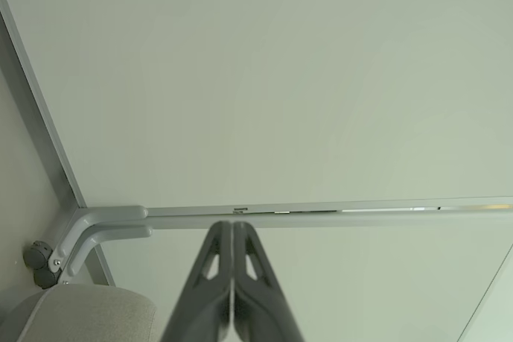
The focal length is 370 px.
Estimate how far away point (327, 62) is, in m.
0.705
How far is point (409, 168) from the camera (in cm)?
84.2
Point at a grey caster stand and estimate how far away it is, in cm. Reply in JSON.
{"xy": [92, 227], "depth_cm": 98.5}
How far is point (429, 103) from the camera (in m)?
0.743
